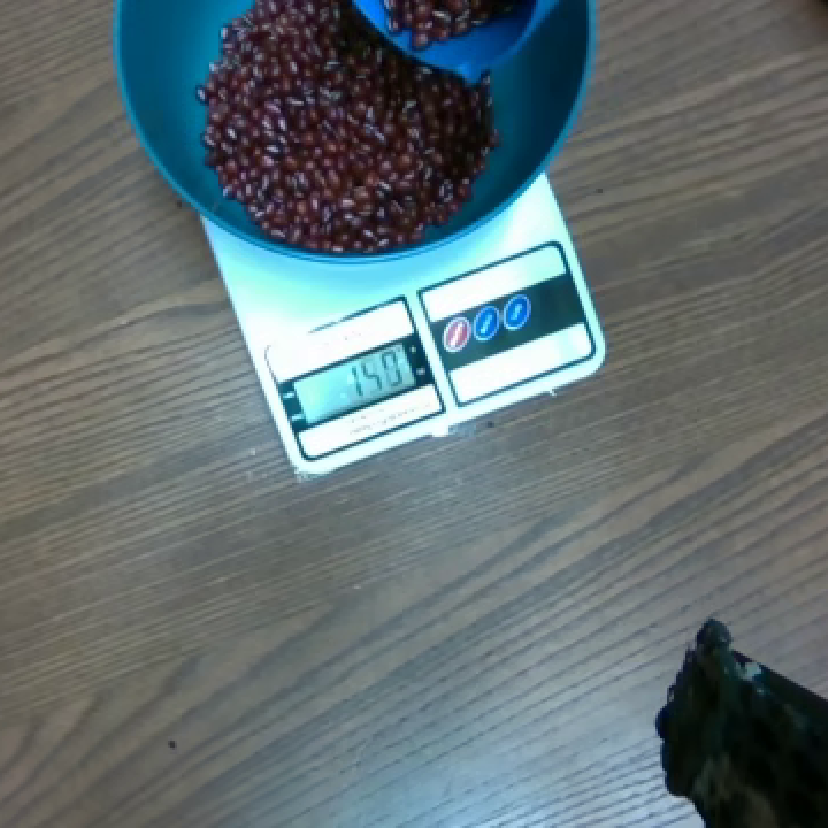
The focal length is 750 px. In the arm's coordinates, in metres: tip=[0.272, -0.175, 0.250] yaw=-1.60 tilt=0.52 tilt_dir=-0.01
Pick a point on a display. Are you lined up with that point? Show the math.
Display: at (359, 378)
Where the gripper would land: (334, 525)
Gap right in the picture ~ 0.011 m
Gap up in the picture ~ 0.067 m
Picture right, in the arm's axes = (cos(yaw), sin(yaw)) = (cos(-1.60), sin(-1.60)) = (-0.029, -1.000)
Picture up, in the arm's axes = (-sin(yaw), cos(yaw)) = (1.000, -0.029)
Move = gap right * picture right + gap up * picture up = 0.011 * (-0.029, -1.000) + 0.067 * (1.000, -0.029) = (0.067, -0.013) m
Target = tip + move = (0.272, -0.175) + (0.067, -0.013) = (0.339, -0.188) m
Distance to move = sqrt(0.067**2 + (-0.013)**2) = 0.068 m
Lined up (within 0.02 m)? 0.068 >= 0.02, so no
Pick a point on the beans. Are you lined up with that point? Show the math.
Beans: at (330, 139)
Where the gripper would land: (334, 525)
Gap right in the picture ~ -0.003 m
Gap up in the picture ~ 0.159 m
Picture right, in the arm's axes = (cos(yaw), sin(yaw)) = (cos(-1.60), sin(-1.60)) = (-0.029, -1.000)
Picture up, in the arm's axes = (-sin(yaw), cos(yaw)) = (1.000, -0.029)
Move = gap right * picture right + gap up * picture up = -0.003 * (-0.029, -1.000) + 0.159 * (1.000, -0.029) = (0.159, -0.002) m
Target = tip + move = (0.272, -0.175) + (0.159, -0.002) = (0.431, -0.177) m
Distance to move = sqrt(0.159**2 + (-0.002)**2) = 0.159 m
Lined up (within 0.02 m)? 0.159 >= 0.02, so no
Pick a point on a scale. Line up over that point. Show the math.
Scale: at (516, 311)
Where the gripper would land: (334, 525)
Gap right in the picture ~ 0.081 m
Gap up in the picture ~ 0.097 m
Picture right, in the arm's axes = (cos(yaw), sin(yaw)) = (cos(-1.60), sin(-1.60)) = (-0.029, -1.000)
Picture up, in the arm's axes = (-sin(yaw), cos(yaw)) = (1.000, -0.029)
Move = gap right * picture right + gap up * picture up = 0.081 * (-0.029, -1.000) + 0.097 * (1.000, -0.029) = (0.095, -0.084) m
Target = tip + move = (0.272, -0.175) + (0.095, -0.084) = (0.367, -0.259) m
Distance to move = sqrt(0.095**2 + (-0.084)**2) = 0.127 m
Lined up already (within 0.02 m)? 0.127 >= 0.02, so no
